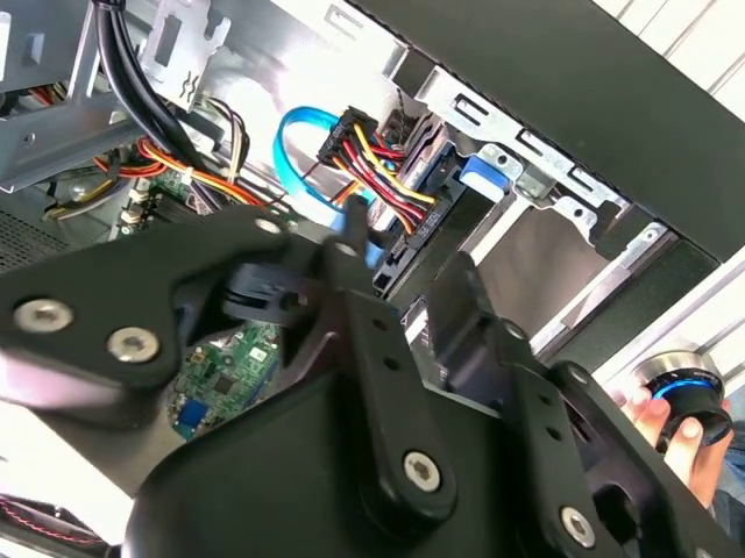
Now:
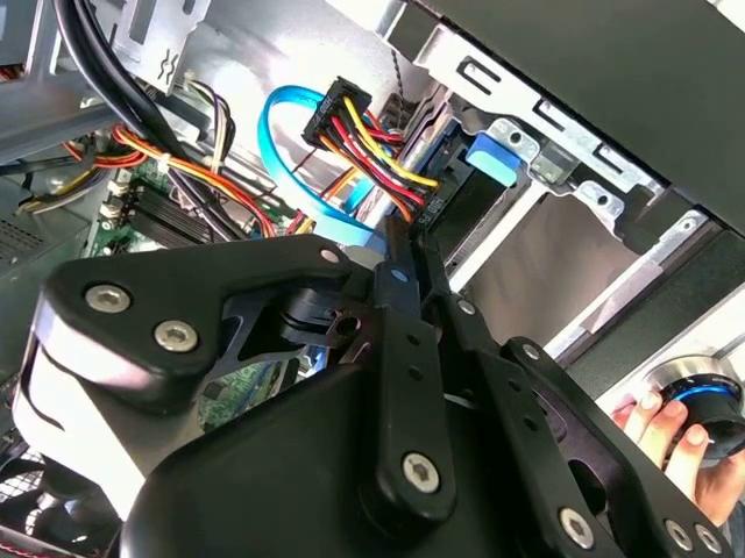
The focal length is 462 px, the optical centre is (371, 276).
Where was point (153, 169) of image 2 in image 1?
[170, 177]
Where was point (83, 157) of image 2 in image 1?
[108, 168]
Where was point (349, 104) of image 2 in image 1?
[359, 130]
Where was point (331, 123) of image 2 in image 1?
[342, 146]
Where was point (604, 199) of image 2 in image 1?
[580, 212]
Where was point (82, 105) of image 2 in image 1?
[110, 121]
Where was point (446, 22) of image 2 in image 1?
[442, 66]
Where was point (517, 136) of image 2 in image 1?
[503, 158]
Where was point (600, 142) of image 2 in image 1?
[573, 165]
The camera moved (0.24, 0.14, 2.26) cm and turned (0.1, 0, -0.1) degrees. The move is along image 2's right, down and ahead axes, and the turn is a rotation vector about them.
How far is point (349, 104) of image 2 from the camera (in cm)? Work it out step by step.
Same point in image 1: (359, 130)
Lens distortion: small
With the camera's turn undone = (359, 130) rotated by (-0.1, 0, 0.1) degrees = (359, 131)
Shift in y = 131 − 104 = 27 px
Pixels from centre = 131 − 276 = -145 px
Depth = (focal length × move down − pixels from centre × move ahead) ÷ shift = (462 × 0.14 − (-145) × 2.26) ÷ 27 = (64.68 − (-327.7)) ÷ 27 = 392.38 ÷ 27 = 14.5 cm
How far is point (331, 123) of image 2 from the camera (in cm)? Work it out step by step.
Same point in image 1: (342, 146)
Lens distortion: small
With the camera's turn undone = (342, 146) rotated by (-0.1, 0, 0.1) degrees = (342, 147)
Shift in y = 147 − 123 = 24 px
Pixels from centre = 147 − 276 = -129 px
Depth = (focal length × move down − pixels from centre × move ahead) ÷ shift = (462 × 0.14 − (-129) × 2.26) ÷ 24 = (64.68 − (-291.54)) ÷ 24 = 356.22 ÷ 24 = 14.8 cm
